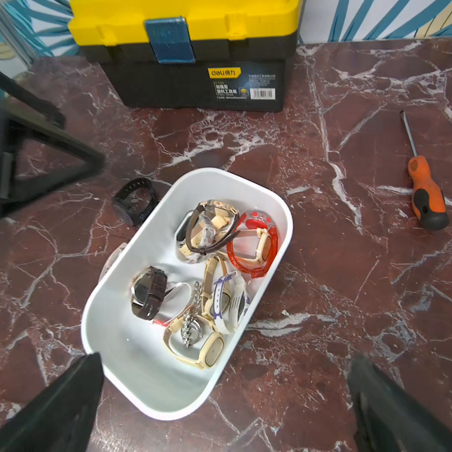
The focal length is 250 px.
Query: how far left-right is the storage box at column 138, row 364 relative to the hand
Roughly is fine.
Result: 10 cm left
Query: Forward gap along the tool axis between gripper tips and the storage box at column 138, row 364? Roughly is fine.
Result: 13 cm
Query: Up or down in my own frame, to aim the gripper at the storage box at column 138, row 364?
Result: down
